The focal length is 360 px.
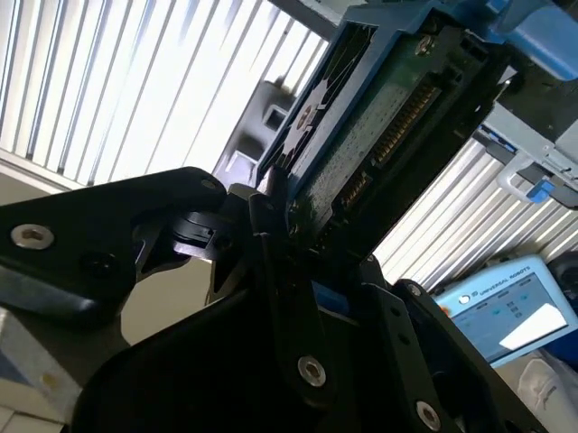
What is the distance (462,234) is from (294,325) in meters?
0.533

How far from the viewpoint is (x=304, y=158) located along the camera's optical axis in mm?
137

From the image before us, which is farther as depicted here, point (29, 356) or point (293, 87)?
point (293, 87)

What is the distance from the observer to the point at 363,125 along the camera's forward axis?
4.33 inches

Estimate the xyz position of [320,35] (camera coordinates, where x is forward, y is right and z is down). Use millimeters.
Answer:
(383, 35, -193)

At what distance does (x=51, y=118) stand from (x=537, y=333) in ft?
2.739

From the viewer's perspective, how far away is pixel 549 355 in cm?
100.5

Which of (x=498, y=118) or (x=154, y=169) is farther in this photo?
(x=154, y=169)

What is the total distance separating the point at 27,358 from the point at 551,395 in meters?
1.225

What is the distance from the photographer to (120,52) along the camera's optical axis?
0.405 m

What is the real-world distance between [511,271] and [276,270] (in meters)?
0.568

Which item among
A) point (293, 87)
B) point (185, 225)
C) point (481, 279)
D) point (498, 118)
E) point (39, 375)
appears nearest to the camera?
point (39, 375)

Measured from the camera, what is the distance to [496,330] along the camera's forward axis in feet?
1.992

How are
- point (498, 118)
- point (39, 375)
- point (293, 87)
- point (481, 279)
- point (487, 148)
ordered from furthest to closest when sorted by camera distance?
point (481, 279)
point (487, 148)
point (293, 87)
point (498, 118)
point (39, 375)

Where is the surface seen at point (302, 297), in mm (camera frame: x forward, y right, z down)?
(86, 3, 20)

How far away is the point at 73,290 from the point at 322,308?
5.9cm

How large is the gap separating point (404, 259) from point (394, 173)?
495 millimetres

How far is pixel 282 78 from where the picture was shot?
1.375 feet

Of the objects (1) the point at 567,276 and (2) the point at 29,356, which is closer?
(2) the point at 29,356

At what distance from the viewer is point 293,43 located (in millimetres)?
400

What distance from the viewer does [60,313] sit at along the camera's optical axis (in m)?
0.064

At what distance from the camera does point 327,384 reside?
6.7 centimetres

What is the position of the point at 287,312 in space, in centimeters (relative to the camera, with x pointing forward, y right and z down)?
(7.9, 0.0, 2.2)
